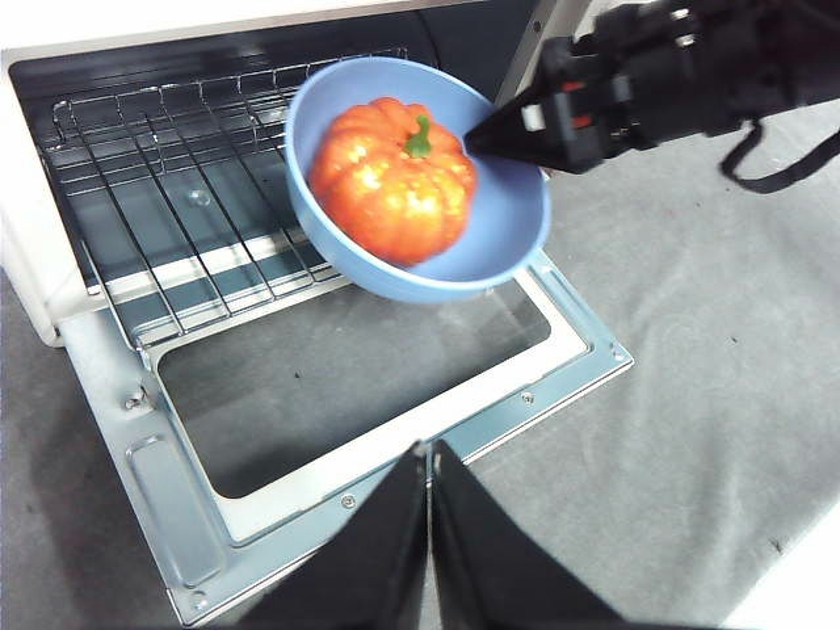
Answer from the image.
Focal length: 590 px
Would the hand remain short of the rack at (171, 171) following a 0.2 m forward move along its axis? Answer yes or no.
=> Yes
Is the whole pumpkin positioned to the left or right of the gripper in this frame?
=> left
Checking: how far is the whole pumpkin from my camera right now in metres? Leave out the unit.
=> 0.300
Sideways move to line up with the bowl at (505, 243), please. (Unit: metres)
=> 0.043 right
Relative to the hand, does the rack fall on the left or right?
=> left
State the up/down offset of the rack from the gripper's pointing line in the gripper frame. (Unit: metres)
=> 0.023 up
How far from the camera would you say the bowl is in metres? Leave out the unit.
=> 0.338
